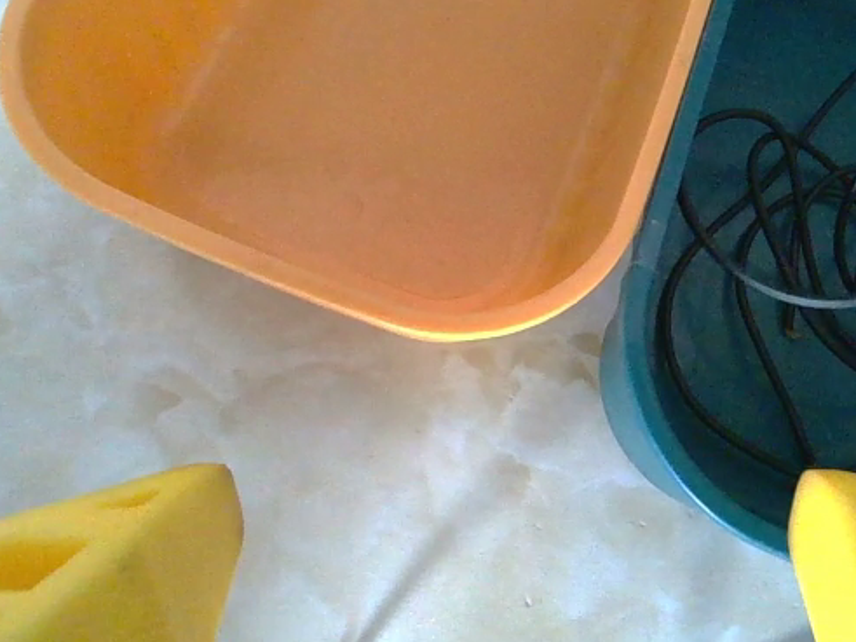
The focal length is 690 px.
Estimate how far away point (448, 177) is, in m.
0.235
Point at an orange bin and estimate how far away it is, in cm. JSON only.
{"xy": [372, 65], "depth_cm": 24.4}
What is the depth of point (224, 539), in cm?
9.0
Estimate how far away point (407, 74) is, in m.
0.245
